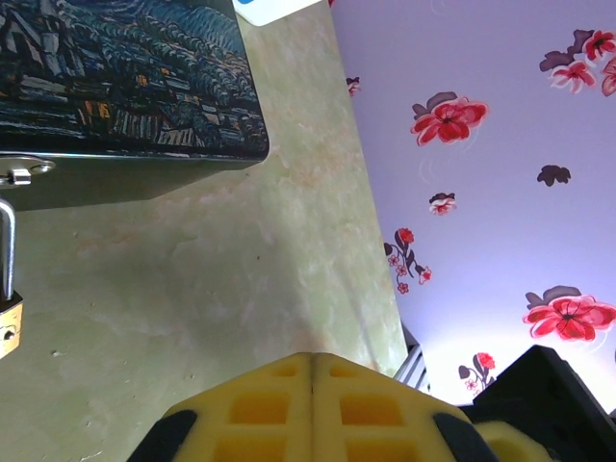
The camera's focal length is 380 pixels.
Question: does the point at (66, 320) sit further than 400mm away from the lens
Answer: No

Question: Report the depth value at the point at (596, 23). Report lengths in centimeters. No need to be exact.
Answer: 53cm

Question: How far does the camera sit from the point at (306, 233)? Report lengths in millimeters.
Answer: 396mm

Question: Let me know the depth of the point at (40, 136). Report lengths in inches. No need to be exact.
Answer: 4in

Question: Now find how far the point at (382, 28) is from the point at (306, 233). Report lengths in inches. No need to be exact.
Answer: 19in

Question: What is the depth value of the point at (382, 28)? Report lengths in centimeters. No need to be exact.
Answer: 67cm

